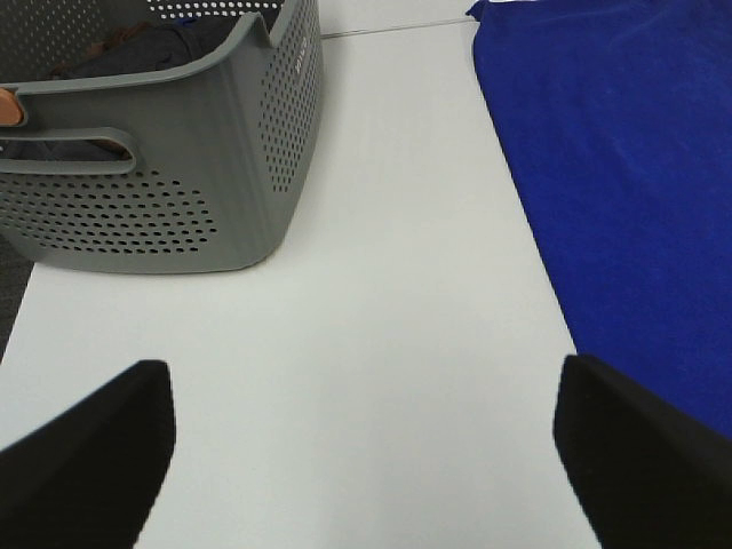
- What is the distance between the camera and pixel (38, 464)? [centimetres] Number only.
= 7.8
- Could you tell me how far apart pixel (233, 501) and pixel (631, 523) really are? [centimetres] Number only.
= 30.1
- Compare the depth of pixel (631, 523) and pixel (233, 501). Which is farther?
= pixel (233, 501)
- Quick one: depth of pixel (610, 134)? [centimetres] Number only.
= 53.8
